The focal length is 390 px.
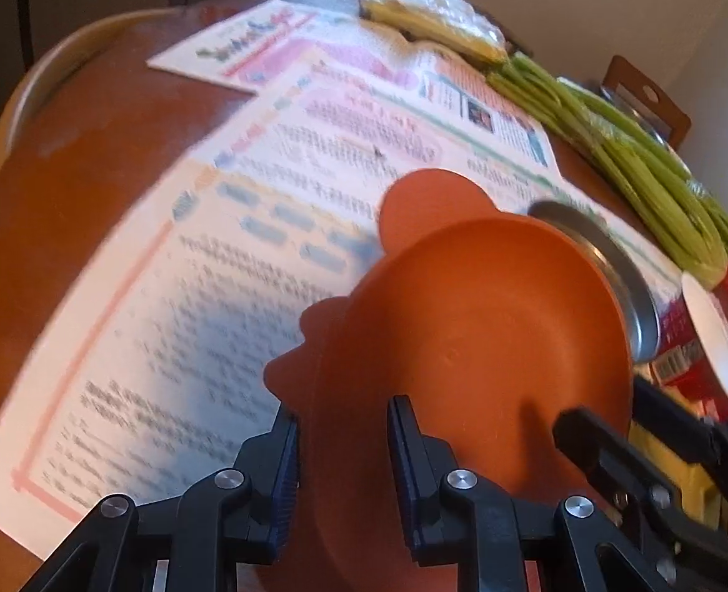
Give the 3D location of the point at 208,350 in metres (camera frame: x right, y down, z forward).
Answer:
(-0.060, 0.021, 0.140)

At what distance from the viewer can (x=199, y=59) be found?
0.252 meters

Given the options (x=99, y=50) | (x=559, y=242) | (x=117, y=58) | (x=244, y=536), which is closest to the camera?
(x=244, y=536)

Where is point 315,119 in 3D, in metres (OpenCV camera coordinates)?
(-0.032, -0.119, 0.241)

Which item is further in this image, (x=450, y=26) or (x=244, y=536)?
(x=450, y=26)

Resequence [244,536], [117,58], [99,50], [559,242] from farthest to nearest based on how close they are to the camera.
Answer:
[99,50] > [117,58] > [559,242] > [244,536]

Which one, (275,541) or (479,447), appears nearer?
(275,541)

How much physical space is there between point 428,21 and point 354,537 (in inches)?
20.16

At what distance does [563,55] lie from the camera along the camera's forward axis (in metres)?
1.061

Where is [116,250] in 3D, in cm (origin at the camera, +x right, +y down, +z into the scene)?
(-11.0, -2.1, 14.6)

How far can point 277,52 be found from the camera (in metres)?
0.288

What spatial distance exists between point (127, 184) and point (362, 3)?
40.2 centimetres

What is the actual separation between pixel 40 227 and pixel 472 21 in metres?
0.561

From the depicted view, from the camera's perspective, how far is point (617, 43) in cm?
95.5

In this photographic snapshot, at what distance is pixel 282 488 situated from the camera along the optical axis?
0.080m

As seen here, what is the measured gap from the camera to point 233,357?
0.142 m

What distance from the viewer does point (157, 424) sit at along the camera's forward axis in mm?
119

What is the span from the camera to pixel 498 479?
0.427 feet

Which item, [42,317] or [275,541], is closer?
[275,541]

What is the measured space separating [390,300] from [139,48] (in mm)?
320

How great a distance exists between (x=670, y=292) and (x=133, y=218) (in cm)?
46.2

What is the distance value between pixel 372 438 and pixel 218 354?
0.220ft

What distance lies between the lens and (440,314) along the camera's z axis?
0.140m
